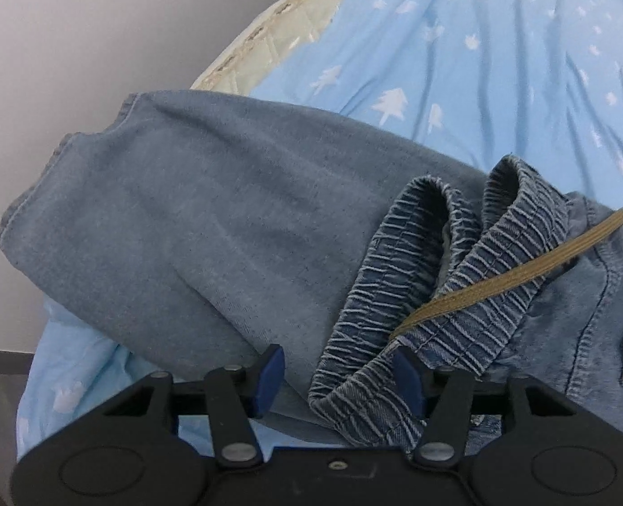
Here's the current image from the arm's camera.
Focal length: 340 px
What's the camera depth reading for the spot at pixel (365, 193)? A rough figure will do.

~20 cm.

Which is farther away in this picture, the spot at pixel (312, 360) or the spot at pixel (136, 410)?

The spot at pixel (312, 360).

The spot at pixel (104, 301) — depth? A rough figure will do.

~18 cm.

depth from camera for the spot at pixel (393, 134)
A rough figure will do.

~22 cm.

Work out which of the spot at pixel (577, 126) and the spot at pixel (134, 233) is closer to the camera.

The spot at pixel (134, 233).

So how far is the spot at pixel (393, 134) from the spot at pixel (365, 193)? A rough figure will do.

~6 cm.

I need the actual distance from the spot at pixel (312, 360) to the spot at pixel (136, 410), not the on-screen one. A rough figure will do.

~11 cm.

